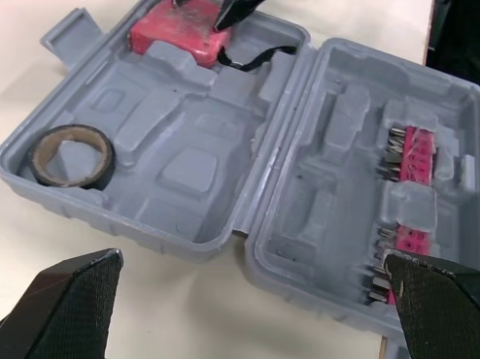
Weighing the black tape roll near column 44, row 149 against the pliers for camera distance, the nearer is the black tape roll.
